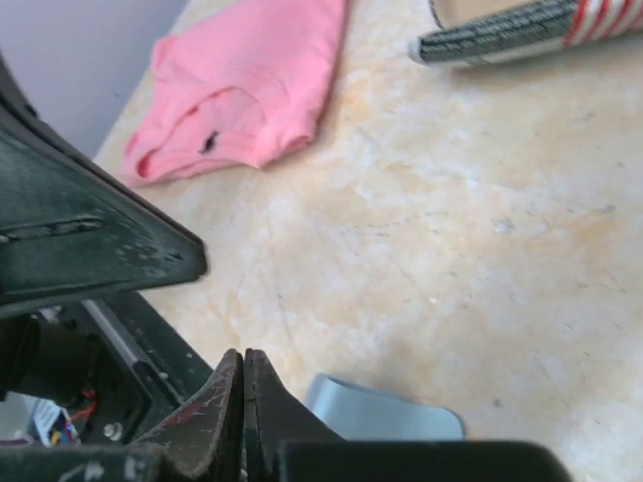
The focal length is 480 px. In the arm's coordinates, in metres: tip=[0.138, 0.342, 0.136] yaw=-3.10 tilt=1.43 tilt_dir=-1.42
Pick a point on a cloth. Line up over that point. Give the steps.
Cloth: at (242, 83)
Going straight down, the gripper lands at: (389, 424)
Offset right in the image ≈ -0.083 m
Offset up in the image ≈ 0.300 m
Image right, in the arm's axes = (cos(yaw), sin(yaw)) = (cos(-3.10), sin(-3.10)) = (-0.999, -0.042)
Image up, in the arm's axes = (-sin(yaw), cos(yaw)) = (0.042, -0.999)
Move = offset right · image right + offset up · image up = -0.083 · (-0.999, -0.042) + 0.300 · (0.042, -0.999) = (0.096, -0.296) m
New position = tip + move = (0.138, 0.342) + (0.096, -0.296) = (0.234, 0.046) m
Distance to move = √(0.096² + (-0.296)²) = 0.311 m
Lined up before the move (within 0.02 m)? 0.311 ≥ 0.02, so no
